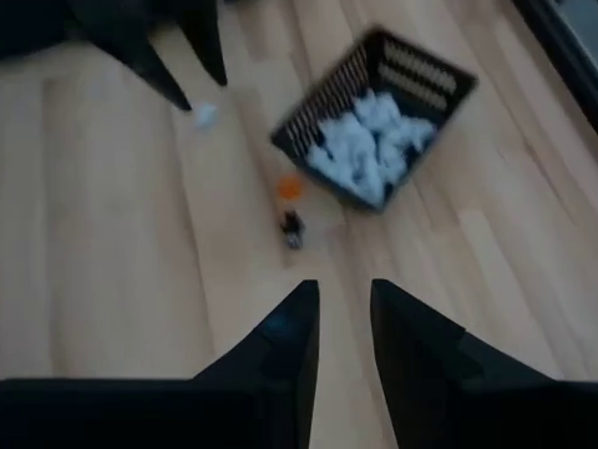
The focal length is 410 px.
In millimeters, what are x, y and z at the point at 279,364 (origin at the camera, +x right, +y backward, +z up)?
(-3, -63, -22)

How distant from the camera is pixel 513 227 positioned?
13.64 inches

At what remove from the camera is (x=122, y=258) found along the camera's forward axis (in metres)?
0.365

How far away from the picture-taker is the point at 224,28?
1.504 feet

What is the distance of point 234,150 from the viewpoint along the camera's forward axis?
397 millimetres

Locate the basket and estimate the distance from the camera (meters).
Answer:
[378, 119], 0.385 meters

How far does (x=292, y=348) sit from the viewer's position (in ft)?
0.226

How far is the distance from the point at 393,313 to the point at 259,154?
323 mm

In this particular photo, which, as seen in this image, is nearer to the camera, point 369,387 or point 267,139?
point 369,387

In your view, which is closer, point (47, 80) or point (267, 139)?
point (267, 139)

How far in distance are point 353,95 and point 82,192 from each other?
10.95 inches

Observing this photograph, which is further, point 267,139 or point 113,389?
point 267,139

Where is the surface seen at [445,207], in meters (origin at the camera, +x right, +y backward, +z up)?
(0.130, -0.358, 0.015)

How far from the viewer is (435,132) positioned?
33.8 cm

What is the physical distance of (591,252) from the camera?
1.093 feet

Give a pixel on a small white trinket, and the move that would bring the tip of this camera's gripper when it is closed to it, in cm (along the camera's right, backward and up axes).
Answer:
(204, 115), offset (-10.8, -30.6, 13.0)

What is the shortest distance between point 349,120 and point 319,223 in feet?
0.342

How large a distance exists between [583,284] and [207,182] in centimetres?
33.7

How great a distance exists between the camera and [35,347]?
34.2cm
